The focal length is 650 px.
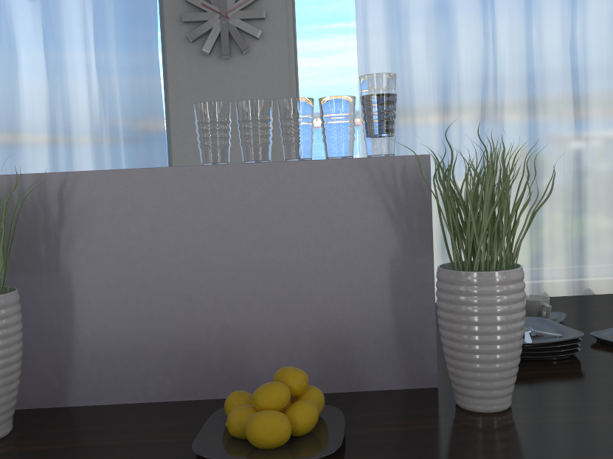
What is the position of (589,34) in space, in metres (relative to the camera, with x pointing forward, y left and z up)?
(4.22, -1.80, 1.24)

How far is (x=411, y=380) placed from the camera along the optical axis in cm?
127

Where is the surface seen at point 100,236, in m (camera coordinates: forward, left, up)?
(1.21, 0.39, -0.01)

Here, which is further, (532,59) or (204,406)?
(532,59)

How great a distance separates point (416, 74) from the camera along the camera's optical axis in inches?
164

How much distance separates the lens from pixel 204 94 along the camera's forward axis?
4.02 metres

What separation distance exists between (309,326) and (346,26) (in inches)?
135

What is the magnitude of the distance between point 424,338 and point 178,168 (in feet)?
1.86

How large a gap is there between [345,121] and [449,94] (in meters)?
3.14

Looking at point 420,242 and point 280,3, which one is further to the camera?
point 280,3

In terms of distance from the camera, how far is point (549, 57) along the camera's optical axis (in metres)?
4.20

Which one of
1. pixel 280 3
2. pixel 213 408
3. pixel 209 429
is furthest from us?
pixel 280 3

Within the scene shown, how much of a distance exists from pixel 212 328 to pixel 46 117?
3.26 metres

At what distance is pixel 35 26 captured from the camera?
3.97 meters

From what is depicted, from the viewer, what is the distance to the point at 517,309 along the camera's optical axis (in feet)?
3.60

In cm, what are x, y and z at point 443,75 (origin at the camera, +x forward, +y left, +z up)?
(416, -87, 98)

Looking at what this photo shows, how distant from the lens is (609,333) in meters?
1.57

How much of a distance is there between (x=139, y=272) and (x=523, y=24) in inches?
143

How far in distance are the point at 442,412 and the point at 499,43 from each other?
3549 mm

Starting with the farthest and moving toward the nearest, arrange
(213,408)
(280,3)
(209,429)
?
(280,3) > (213,408) > (209,429)

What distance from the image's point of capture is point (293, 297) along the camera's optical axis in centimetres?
124

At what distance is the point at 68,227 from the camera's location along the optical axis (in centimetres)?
121
